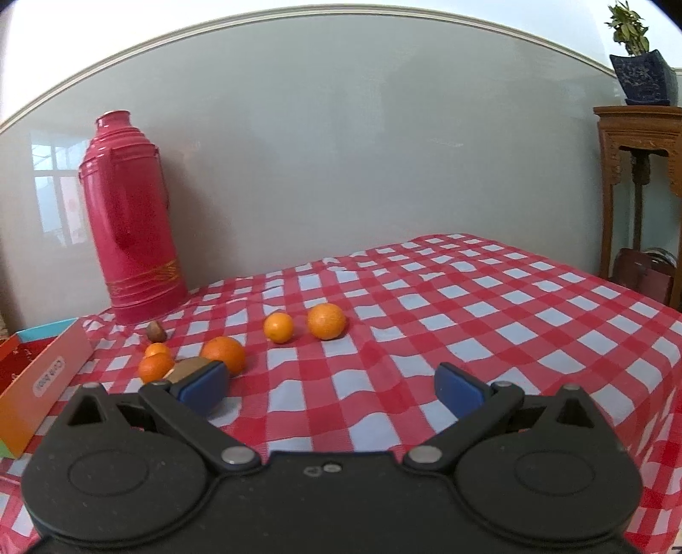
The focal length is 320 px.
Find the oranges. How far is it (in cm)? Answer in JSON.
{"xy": [223, 353], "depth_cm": 27.3}
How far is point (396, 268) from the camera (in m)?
0.505
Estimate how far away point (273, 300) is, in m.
0.448
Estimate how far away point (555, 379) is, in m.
0.191
